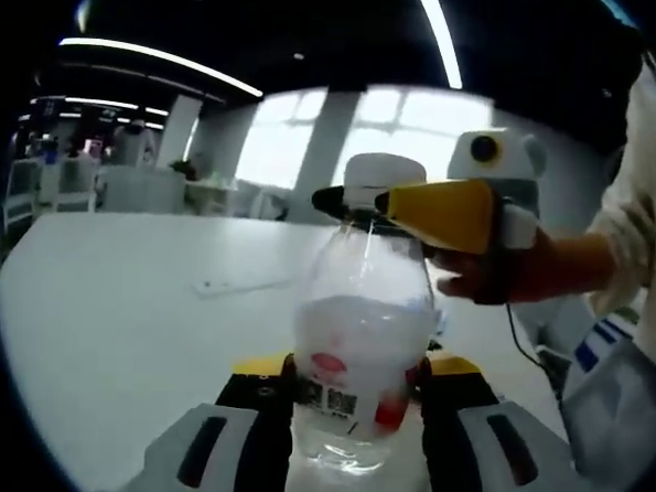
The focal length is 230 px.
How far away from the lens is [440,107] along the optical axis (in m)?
2.207

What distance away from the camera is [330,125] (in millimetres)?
3039

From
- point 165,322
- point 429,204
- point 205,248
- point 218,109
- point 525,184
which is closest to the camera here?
point 429,204

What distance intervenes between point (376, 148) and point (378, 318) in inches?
115.73

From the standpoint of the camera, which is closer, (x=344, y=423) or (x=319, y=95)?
(x=344, y=423)

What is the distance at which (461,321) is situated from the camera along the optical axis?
49.3 centimetres

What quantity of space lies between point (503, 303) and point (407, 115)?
293.9 centimetres

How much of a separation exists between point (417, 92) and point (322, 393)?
323.1cm

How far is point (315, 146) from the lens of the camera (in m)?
3.166

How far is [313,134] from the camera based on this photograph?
318.9 centimetres

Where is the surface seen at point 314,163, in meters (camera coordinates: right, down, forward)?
(-0.200, -1.157, 3.169)

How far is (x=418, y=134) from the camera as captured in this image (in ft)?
7.817

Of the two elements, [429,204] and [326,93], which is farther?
[326,93]

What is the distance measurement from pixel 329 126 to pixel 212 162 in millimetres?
3168

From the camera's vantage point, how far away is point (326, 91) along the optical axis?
307.3cm

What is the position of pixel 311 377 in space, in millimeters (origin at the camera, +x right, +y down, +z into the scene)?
(-7, 48, 77)

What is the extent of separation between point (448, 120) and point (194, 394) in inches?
116.91

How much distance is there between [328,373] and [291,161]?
11.919 feet

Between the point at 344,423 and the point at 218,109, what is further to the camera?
the point at 218,109

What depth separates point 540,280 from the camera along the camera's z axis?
129 millimetres

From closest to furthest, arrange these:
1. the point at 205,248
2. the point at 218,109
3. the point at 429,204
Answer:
1. the point at 429,204
2. the point at 205,248
3. the point at 218,109

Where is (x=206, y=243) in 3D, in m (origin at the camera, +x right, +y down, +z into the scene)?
(-0.323, -0.010, 0.563)

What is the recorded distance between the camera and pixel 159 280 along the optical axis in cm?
31.0
